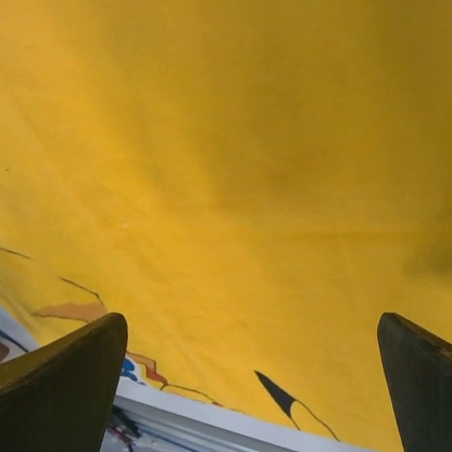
Prompt: Distance between end-effector fingertips and the cloth at pixel [251, 176] (millimetres)?
Response: approx. 54mm

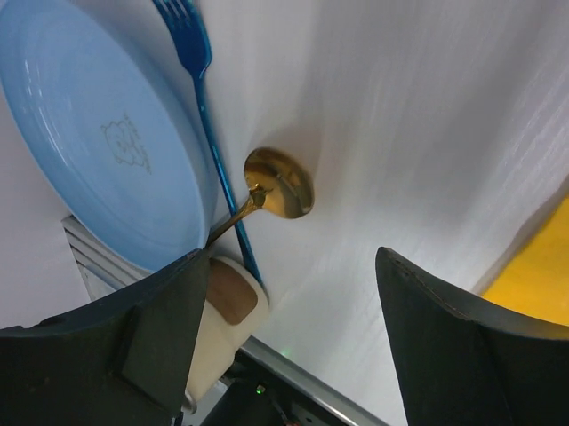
Prompt: Distance between end-effector fingertips and the blue plate at pixel [105, 128] (millimetres)?
Response: approx. 188mm

